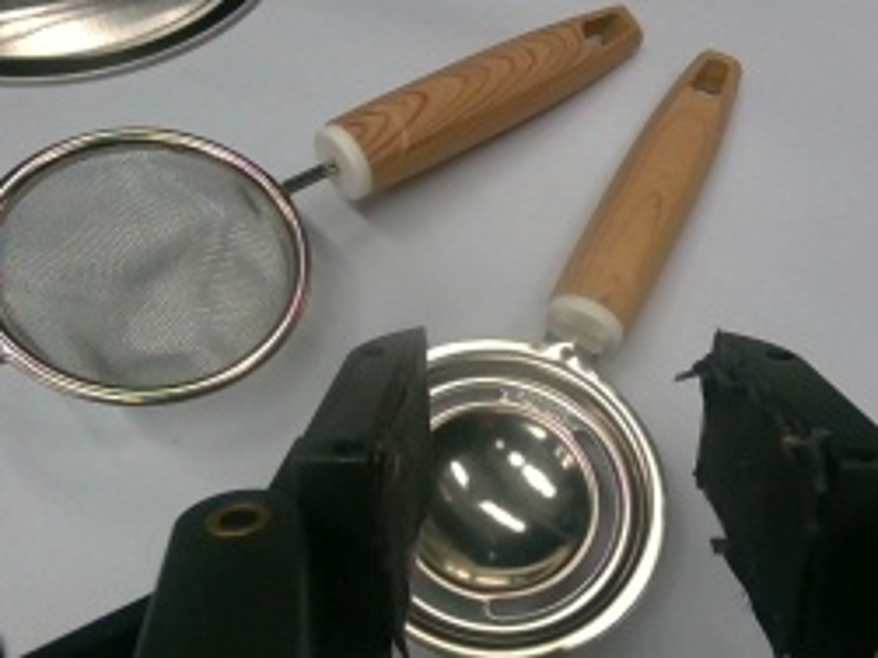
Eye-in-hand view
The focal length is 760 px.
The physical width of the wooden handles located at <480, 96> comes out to 0.9 in.
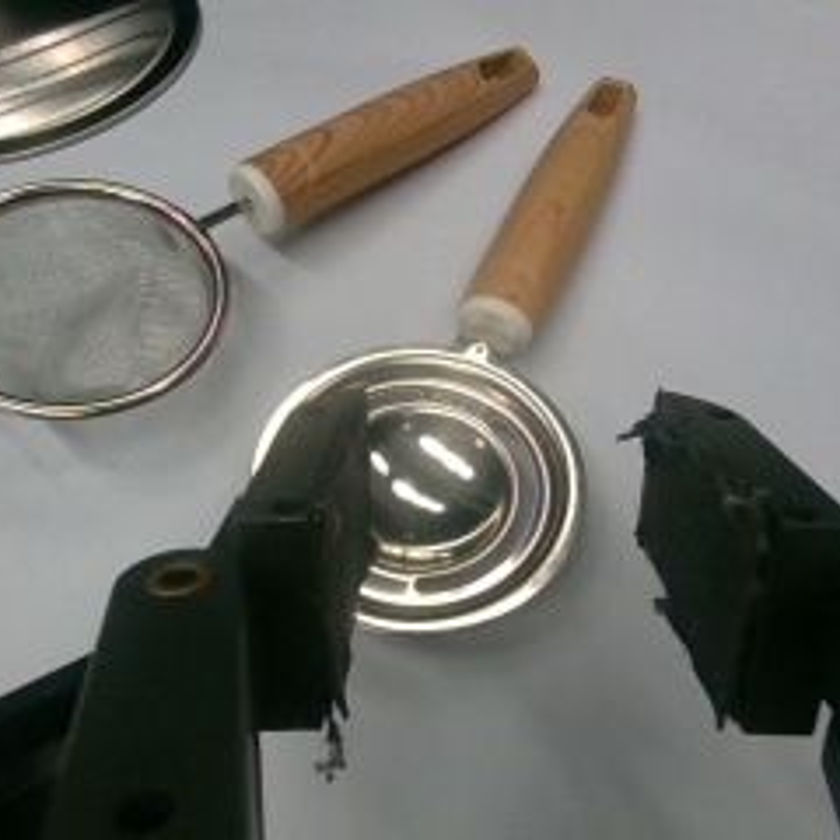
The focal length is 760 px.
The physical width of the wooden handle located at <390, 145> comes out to 0.8 in.
